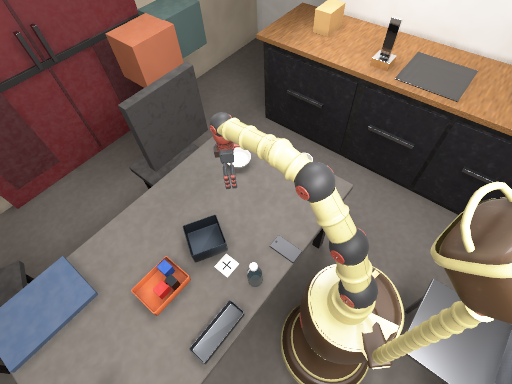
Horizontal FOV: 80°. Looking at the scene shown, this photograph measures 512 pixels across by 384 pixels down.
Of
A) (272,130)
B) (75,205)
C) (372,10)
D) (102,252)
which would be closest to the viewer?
(102,252)

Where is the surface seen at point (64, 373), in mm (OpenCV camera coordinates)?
(-804, 762, 1280)

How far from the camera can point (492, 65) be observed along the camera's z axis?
2.133 meters

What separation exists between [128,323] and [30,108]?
2000mm

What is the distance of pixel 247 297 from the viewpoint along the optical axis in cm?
142.6

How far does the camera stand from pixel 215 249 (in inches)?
59.13

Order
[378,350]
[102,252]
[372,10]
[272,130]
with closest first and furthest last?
[378,350] → [102,252] → [372,10] → [272,130]

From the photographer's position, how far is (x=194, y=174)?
6.135 ft

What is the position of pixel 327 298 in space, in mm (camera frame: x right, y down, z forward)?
(274, 408, 1167)

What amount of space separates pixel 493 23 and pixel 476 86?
1.521ft

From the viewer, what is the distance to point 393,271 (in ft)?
7.334

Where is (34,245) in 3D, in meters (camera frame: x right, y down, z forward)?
(-1.814, 0.438, 2.497)

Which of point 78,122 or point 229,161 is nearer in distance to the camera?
point 229,161

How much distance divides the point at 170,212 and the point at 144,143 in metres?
0.407

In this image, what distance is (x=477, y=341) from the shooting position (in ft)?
4.987

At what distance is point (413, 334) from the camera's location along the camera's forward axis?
29.87 inches

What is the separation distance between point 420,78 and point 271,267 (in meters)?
1.643

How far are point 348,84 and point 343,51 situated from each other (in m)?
0.261

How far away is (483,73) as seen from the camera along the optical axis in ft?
6.846

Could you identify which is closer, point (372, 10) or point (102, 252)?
point (102, 252)

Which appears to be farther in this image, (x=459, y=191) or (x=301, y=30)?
(x=301, y=30)

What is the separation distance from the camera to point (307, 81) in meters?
2.533

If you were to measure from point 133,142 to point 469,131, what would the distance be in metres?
2.884
